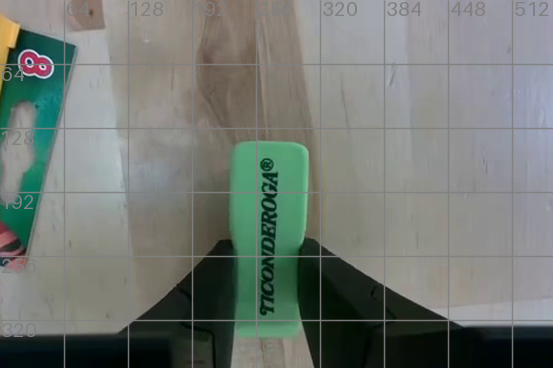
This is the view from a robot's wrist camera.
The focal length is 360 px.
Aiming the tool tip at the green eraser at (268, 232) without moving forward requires 0.00 m left and 0.01 m up.
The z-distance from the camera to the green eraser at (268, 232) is 0.10 m.
